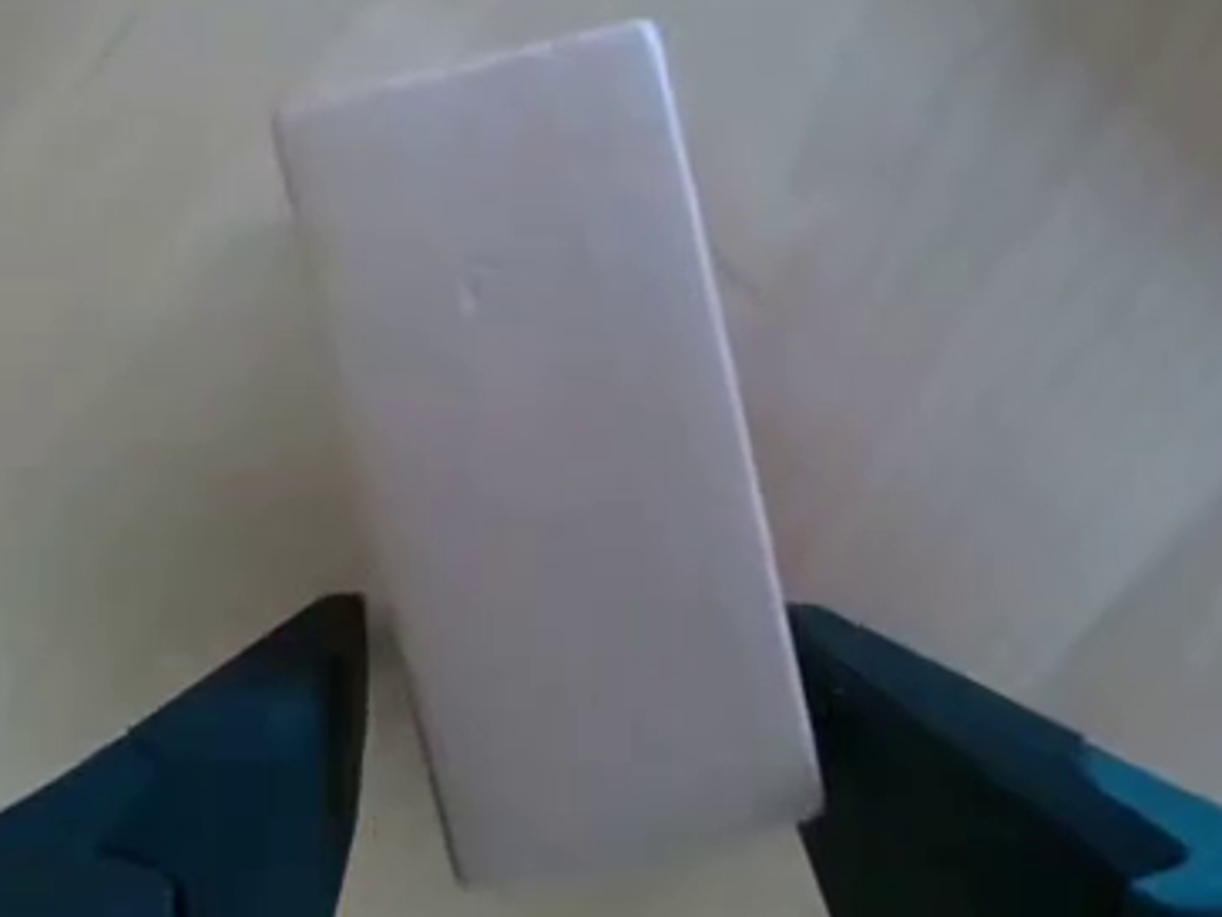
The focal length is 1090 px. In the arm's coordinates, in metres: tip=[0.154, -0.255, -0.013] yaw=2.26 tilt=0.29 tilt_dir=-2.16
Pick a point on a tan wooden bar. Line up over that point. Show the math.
Tan wooden bar: at (552, 455)
Spot straight below the gripper: (587, 641)
Error right in the image: about -0.003 m
Error up in the image: about 0.021 m
Image right, in the arm's axes = (cos(yaw), sin(yaw)) = (cos(2.26), sin(2.26)) = (-0.636, 0.772)
Image up, in the arm's axes = (-sin(yaw), cos(yaw)) = (-0.772, -0.636)
Move = error right * image right + error up * image up = -0.003 * (-0.636, 0.772) + 0.021 * (-0.772, -0.636) = (-0.014, -0.016) m
Goal = tip + move = (0.154, -0.255) + (-0.014, -0.016) = (0.140, -0.271) m
Distance to move = sqrt((-0.014)^2 + (-0.016)^2) = 0.021 m
Lined up before the move (within 0.02 m)? 0.021 >= 0.02, so no
